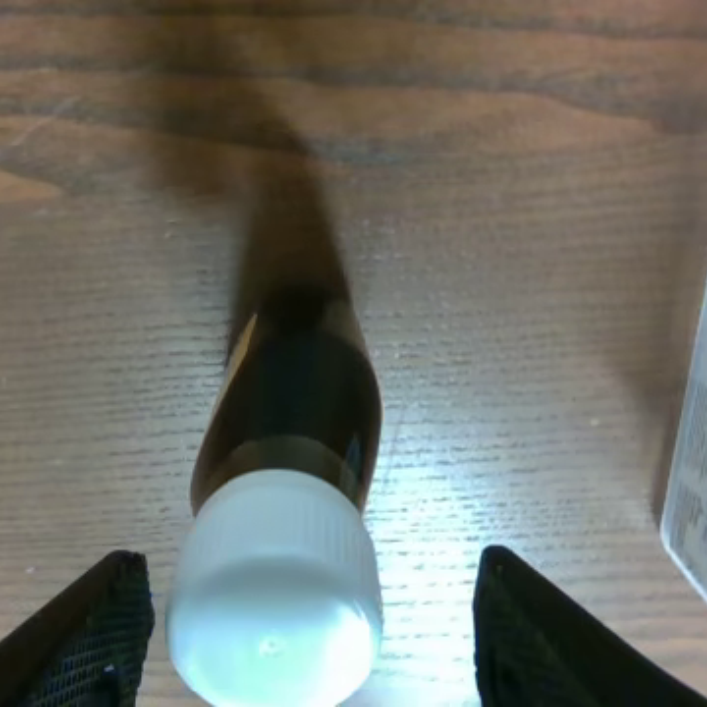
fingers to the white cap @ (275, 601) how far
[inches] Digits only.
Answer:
0.6
